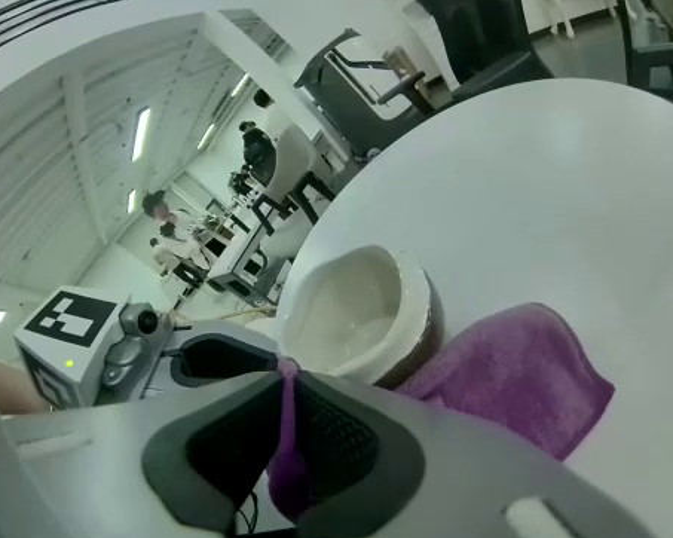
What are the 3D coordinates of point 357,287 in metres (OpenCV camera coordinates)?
(0.015, 0.013, 0.164)

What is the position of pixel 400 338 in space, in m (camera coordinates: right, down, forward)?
(0.028, 0.029, 0.095)

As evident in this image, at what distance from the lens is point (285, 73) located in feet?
7.163

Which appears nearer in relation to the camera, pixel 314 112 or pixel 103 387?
pixel 103 387

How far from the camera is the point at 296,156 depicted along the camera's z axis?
3.429 ft

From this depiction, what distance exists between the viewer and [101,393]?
0.080 meters

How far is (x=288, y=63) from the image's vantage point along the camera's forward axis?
9.784 feet

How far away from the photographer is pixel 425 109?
2.943 feet

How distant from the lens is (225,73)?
3.242m

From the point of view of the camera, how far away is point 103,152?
209.6 cm

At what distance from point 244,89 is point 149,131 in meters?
2.035

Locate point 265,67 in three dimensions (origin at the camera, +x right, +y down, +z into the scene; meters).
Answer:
(-0.737, -2.413, 2.032)

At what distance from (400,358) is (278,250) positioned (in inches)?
40.88

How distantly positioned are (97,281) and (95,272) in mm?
219

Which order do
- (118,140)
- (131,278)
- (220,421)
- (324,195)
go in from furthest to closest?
(131,278) > (118,140) > (324,195) > (220,421)

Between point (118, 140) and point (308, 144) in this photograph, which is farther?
point (118, 140)

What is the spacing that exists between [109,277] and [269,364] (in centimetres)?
615.5

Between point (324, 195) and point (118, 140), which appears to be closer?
point (324, 195)

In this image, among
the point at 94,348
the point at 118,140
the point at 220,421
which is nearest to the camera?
the point at 220,421

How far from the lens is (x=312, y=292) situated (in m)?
0.163

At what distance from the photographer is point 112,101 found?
1.590m

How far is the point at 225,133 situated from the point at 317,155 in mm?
4525

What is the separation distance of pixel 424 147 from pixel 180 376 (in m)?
0.384
